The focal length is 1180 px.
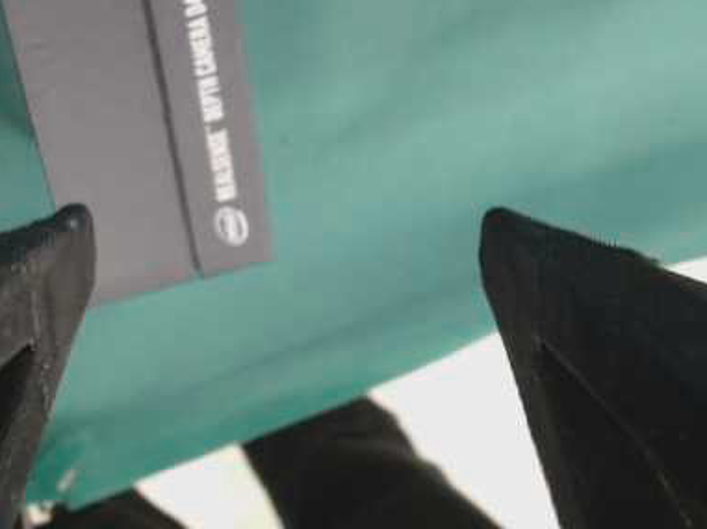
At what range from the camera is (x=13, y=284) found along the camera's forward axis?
5.36 inches

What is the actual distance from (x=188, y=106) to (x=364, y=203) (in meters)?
0.156

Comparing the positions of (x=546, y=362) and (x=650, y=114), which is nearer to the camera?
(x=546, y=362)

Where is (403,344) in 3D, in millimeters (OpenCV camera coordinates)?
(20, 31, 475)

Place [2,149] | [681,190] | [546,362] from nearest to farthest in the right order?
[546,362] < [2,149] < [681,190]

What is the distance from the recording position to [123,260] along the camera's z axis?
304 millimetres

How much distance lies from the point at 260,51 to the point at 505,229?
245mm

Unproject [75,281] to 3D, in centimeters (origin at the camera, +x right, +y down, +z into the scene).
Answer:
(-3.8, 0.2, 16.2)

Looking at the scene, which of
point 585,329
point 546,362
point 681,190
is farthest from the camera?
point 681,190

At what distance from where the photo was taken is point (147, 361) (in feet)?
1.431

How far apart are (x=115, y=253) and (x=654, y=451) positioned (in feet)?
0.693

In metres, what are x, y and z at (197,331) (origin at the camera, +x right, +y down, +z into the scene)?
(-0.056, 0.024, 0.438)

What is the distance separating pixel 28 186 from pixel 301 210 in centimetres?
9.7

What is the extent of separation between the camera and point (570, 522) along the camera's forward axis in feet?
0.450

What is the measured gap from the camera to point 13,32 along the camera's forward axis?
0.261 metres

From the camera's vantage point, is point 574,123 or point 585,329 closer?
point 585,329

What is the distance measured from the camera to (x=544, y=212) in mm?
465

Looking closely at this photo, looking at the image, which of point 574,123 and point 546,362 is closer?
point 546,362

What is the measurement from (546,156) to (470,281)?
5.7 centimetres

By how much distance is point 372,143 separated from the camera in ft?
1.382

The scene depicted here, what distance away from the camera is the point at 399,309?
0.466 m

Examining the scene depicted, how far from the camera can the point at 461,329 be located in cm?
48.2

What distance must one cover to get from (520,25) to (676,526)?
0.306m
